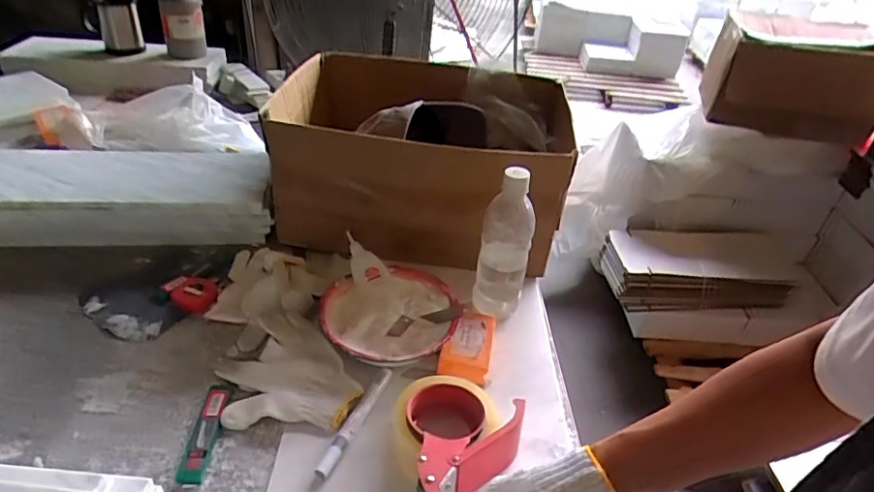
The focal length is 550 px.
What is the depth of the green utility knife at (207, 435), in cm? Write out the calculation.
Opposite edges: (220, 385), (186, 485)
Physical span parallel to the image plane ≈ 11.0 cm
Span in pixels = √((220 − 186)² + (485 − 385)²) = 106 px
Depth = focal length × physical span / span in pixels = 550 × 11.0 / 106 = 57.1 cm
